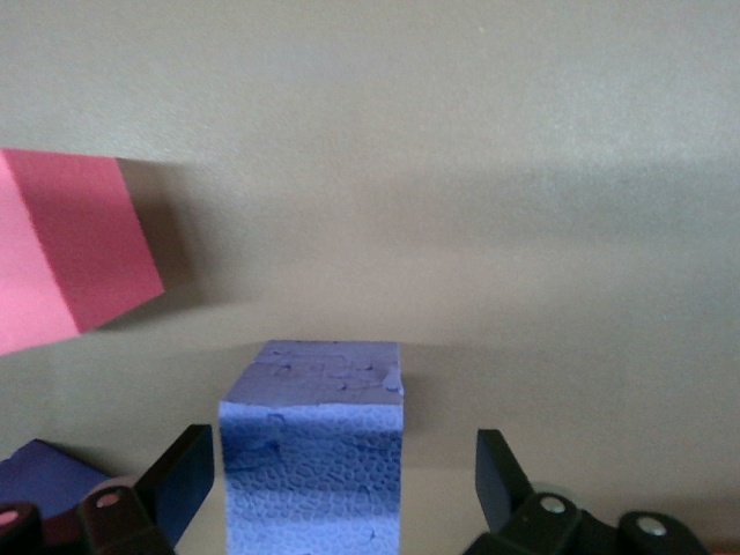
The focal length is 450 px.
- What's the left-right separation from the fingertips to the bluish-purple cube @ column 312, row 416 (cm)? Leave out the unit. Count right as positive.
= -0.9
- In which direction and by how much should the end effector translate sideways to align with the red block (cm)? Leave out the unit. Use signs: + is right.
= -8.7
- To get the bluish-purple cube @ column 312, row 416 straight ahead of the gripper, up or down in its camera view?
= up
- Camera-to-red block range (cm)? Leave out the unit.
= 14.7
